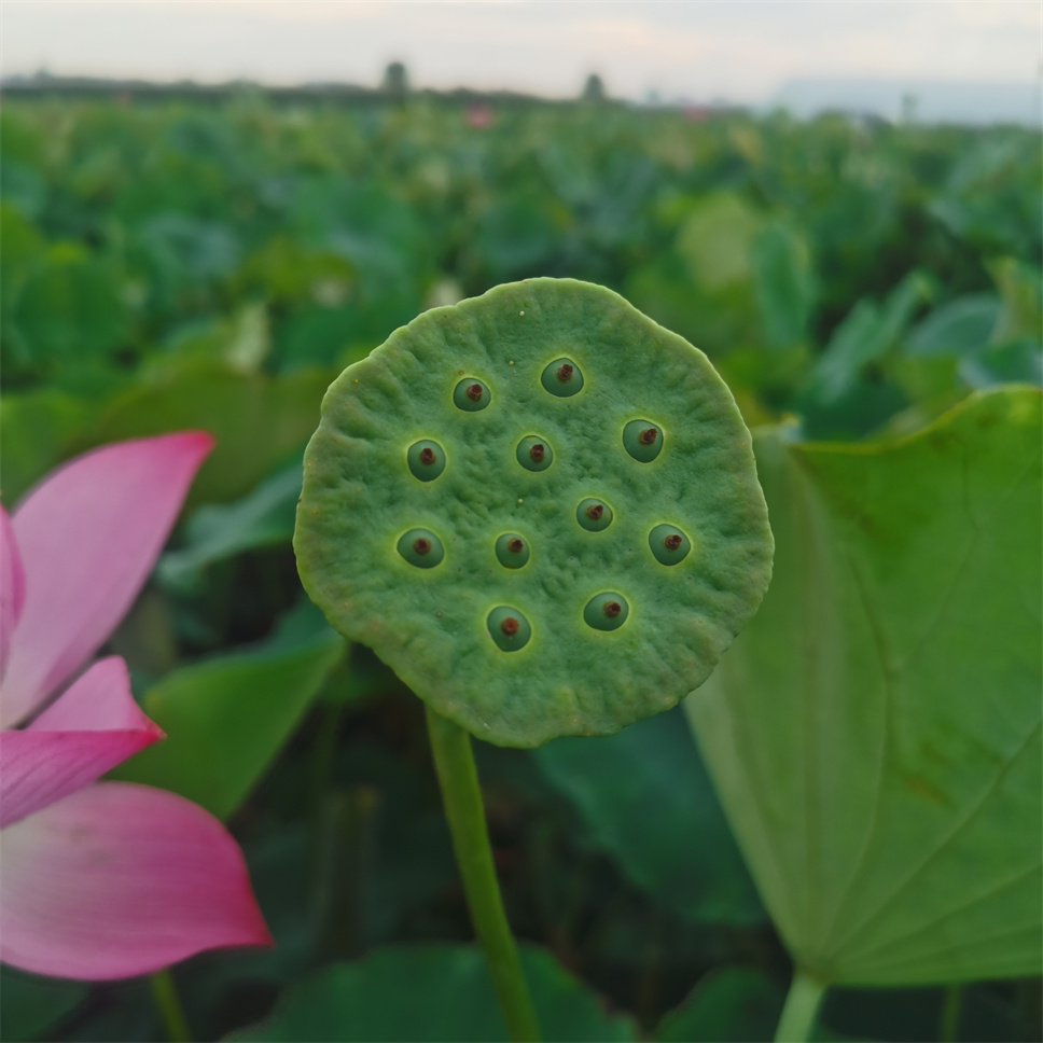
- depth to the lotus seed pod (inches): 13.4
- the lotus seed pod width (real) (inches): 3.7
